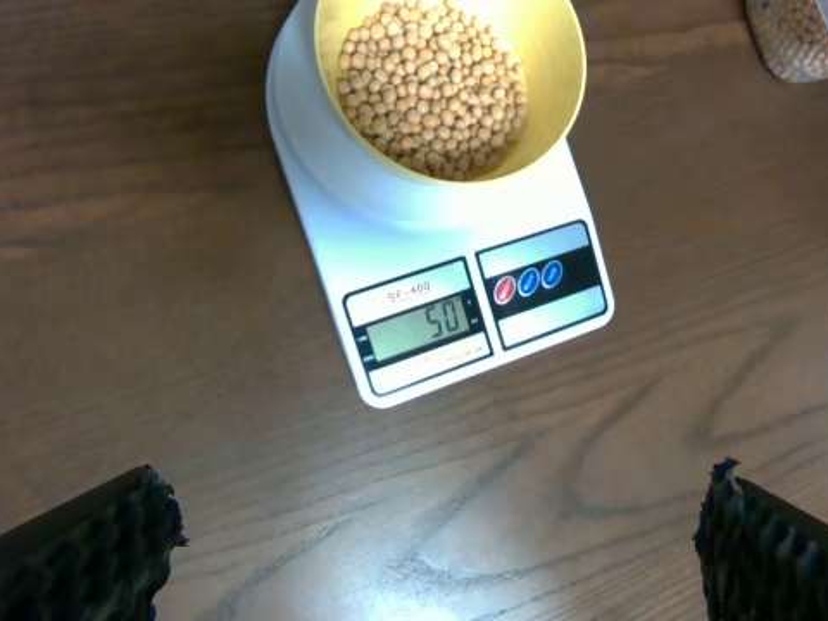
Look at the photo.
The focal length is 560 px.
Query: Estimate how far the display at [435, 321] sits to the left or right of the gripper tips. I need it in mm.
Result: Left: 4 mm.
Query: Estimate how far the white scale at [466, 287] sits to the left or right of the gripper tips. I need it in mm.
Result: Right: 13 mm.
Query: Estimate how far the pale yellow bowl at [559, 85] sits to the left or right of the gripper tips. I need it in mm.
Result: Right: 55 mm.
Query: From the fingertips, how far forward (along the gripper axis) is the display at [435, 321]? I need it in mm.
Result: 190 mm.
Query: If the gripper moves 400 mm in the direction it points, is it still short of the white scale at [466, 287], or not? Yes or no?
Result: No.
Query: What's the distance from my viewpoint to the pale yellow bowl at [559, 85]? I need it in mm.
Result: 262 mm.
